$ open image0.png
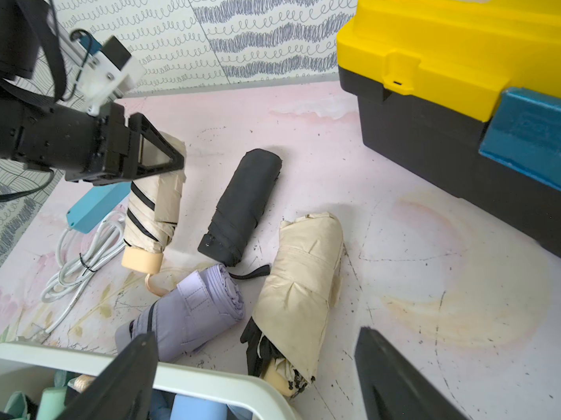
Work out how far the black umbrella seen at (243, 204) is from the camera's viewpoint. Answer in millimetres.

337 mm

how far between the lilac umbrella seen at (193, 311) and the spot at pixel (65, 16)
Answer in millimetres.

684 mm

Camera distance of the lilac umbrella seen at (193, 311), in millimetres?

292 mm

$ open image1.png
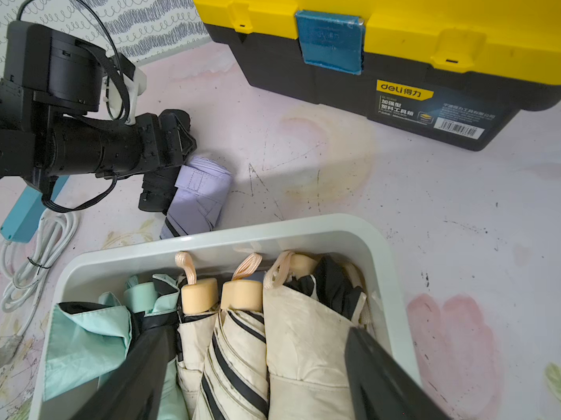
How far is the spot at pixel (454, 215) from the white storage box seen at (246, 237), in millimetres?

240 mm

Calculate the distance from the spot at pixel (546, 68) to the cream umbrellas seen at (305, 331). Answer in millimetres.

231 mm

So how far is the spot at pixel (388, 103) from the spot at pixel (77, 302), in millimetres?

368 mm

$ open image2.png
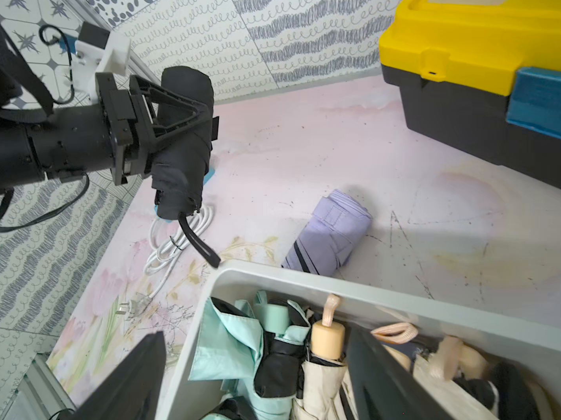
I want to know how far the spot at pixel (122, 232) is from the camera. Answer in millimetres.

665 mm

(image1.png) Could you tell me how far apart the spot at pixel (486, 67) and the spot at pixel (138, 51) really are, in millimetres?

614 mm

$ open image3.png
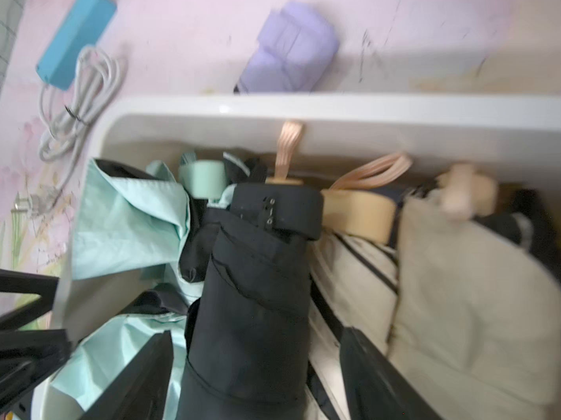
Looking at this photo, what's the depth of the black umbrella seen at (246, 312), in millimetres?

112 mm

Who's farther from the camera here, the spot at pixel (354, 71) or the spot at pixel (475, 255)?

The spot at pixel (354, 71)

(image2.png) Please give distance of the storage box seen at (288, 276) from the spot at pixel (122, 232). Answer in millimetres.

596 mm

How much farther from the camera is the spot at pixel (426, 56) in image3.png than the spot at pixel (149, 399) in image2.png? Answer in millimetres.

169 mm

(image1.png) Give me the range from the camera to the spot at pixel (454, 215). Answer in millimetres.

311 mm

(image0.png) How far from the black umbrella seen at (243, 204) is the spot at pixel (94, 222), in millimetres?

325 mm

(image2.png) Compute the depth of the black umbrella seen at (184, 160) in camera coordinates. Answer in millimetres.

258 mm

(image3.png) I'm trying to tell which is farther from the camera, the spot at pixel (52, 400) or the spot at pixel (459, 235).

The spot at pixel (52, 400)

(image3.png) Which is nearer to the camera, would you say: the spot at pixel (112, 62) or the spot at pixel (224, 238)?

The spot at pixel (224, 238)

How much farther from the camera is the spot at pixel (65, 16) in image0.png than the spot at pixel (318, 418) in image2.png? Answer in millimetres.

283 mm

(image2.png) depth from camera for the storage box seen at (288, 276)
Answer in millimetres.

249 mm

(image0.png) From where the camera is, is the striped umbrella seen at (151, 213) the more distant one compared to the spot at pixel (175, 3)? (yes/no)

No

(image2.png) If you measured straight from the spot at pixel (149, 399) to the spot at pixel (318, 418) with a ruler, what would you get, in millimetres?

209 mm

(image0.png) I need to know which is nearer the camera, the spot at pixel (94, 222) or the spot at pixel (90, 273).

The spot at pixel (90, 273)

